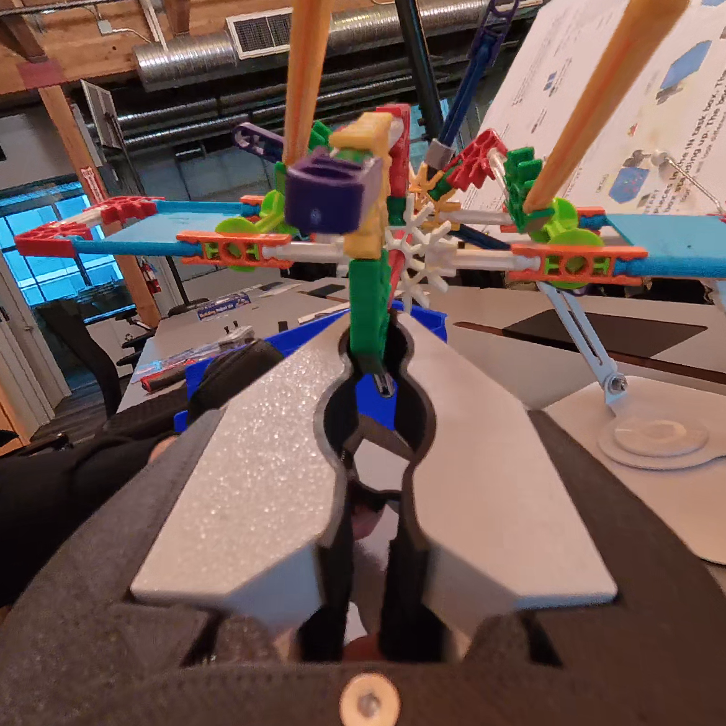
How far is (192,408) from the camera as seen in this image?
0.739 ft

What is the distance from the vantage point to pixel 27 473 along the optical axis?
0.405 meters

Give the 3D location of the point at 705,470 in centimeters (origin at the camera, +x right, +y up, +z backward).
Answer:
(23.0, -7.1, -32.8)

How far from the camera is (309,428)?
9.0 cm

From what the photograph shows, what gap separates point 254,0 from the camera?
4866 mm

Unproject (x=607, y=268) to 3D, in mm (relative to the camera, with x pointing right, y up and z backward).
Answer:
(57, 22, -113)

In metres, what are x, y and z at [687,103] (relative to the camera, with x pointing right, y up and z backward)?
(0.192, 0.153, -0.287)

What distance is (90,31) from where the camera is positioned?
15.006ft

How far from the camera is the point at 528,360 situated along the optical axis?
1.974 feet

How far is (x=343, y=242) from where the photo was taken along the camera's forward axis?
0.105 m

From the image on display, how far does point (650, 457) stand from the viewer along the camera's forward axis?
0.350 metres

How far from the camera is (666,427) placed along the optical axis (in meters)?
0.371
